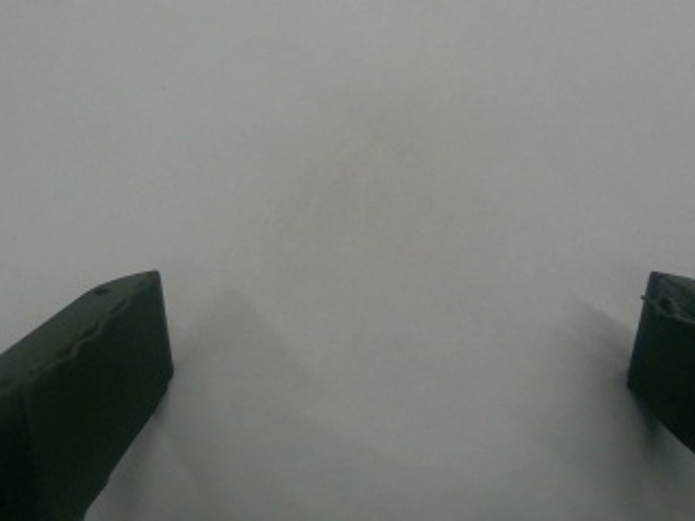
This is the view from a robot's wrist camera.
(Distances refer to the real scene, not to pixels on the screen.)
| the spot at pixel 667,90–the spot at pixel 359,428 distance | 12.6 cm. |
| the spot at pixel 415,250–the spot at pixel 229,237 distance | 4.4 cm. |
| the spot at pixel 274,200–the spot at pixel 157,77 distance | 5.6 cm. |
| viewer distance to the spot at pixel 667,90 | 13.1 cm. |
